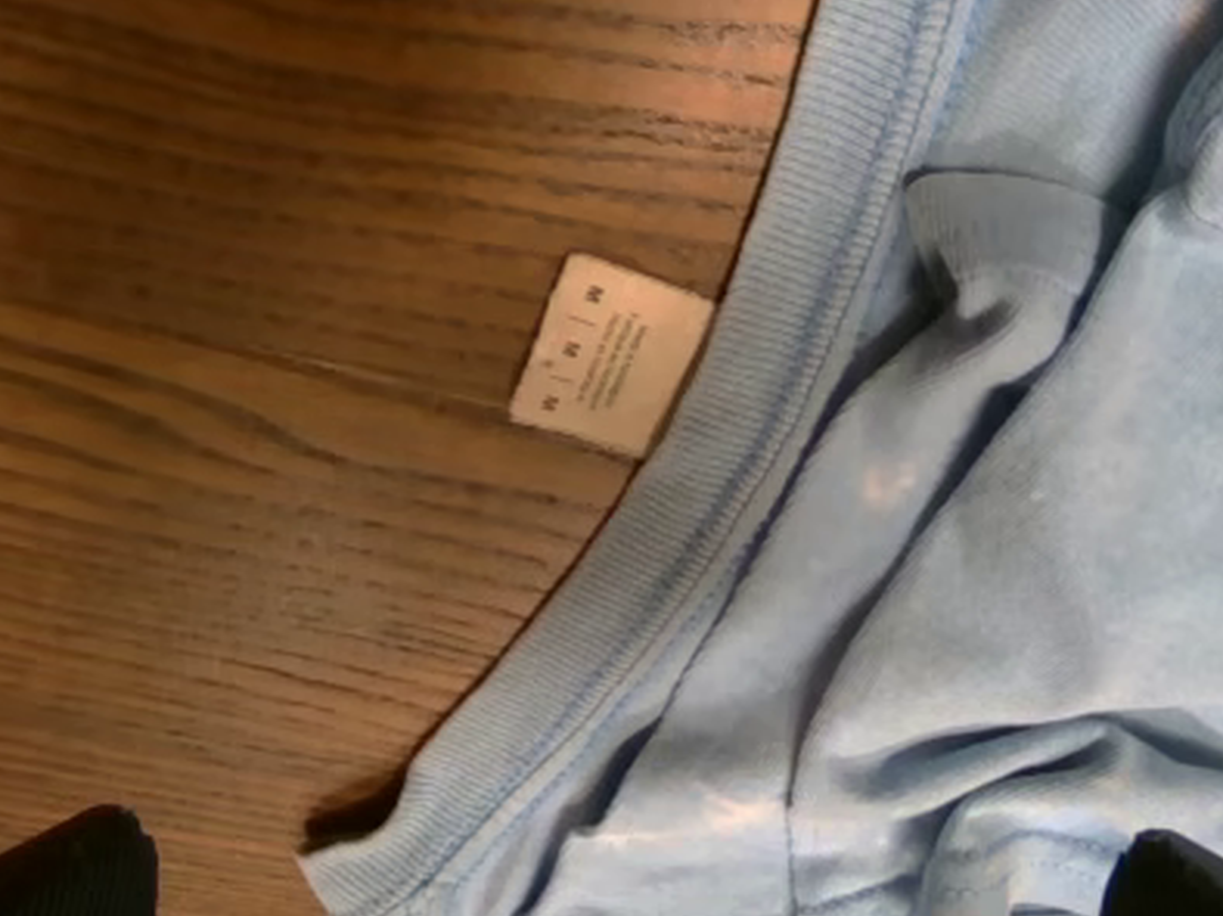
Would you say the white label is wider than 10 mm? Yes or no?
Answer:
yes
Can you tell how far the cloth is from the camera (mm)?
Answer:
roughly 165 mm
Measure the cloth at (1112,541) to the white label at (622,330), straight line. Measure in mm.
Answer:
roughly 88 mm
